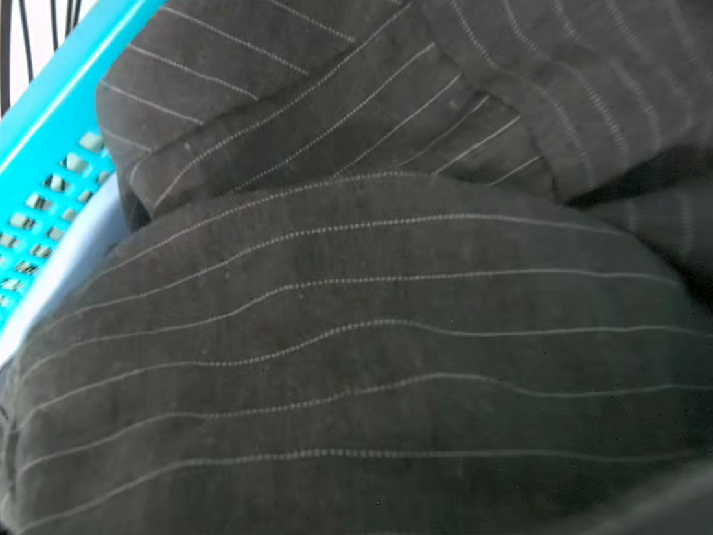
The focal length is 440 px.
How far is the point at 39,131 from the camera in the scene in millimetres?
150

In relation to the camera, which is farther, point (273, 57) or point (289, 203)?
point (273, 57)

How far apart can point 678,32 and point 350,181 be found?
8.6cm

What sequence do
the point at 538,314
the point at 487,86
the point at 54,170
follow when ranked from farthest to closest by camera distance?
the point at 54,170, the point at 487,86, the point at 538,314

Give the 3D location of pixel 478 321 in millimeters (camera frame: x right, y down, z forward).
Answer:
(27, 11, 99)

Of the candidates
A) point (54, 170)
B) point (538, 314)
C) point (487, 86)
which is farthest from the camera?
point (54, 170)

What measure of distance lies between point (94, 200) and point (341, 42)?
0.11 meters

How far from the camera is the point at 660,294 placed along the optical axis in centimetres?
10.7

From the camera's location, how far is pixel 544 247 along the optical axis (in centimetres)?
10.7

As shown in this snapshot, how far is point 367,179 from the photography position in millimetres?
113

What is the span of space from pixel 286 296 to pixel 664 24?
0.11 metres

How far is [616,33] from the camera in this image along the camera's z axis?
0.381 ft

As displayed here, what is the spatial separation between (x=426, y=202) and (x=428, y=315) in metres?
0.03

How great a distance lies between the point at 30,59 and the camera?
191 millimetres

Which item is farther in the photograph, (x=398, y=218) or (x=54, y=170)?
(x=54, y=170)

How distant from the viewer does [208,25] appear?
0.14 meters

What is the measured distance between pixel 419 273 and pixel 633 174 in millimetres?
63

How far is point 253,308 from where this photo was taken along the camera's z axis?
10.0 cm

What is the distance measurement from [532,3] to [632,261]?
6.6cm

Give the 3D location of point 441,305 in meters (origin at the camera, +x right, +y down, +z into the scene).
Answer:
(0.019, 0.008, 0.100)

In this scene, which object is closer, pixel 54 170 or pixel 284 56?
pixel 284 56

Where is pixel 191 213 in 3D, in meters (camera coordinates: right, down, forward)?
(-0.044, -0.013, 0.114)

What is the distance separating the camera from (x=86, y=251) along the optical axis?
0.534 feet
